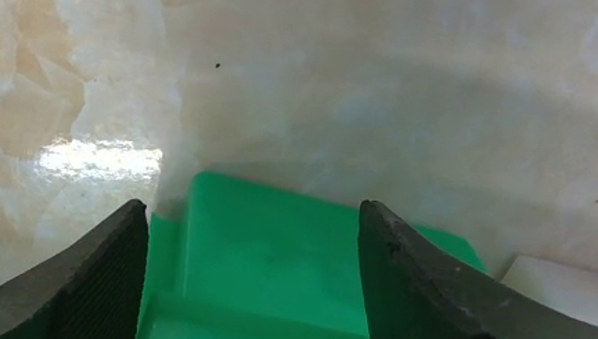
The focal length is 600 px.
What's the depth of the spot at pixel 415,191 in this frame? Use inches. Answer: 8.3 inches
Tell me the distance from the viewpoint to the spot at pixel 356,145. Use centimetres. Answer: 19.9 centimetres
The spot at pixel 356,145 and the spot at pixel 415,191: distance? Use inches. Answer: 1.1 inches
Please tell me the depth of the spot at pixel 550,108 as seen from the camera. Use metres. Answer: 0.201 metres
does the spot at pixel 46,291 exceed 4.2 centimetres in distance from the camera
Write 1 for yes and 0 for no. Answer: 1
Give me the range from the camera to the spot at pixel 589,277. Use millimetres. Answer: 234 millimetres
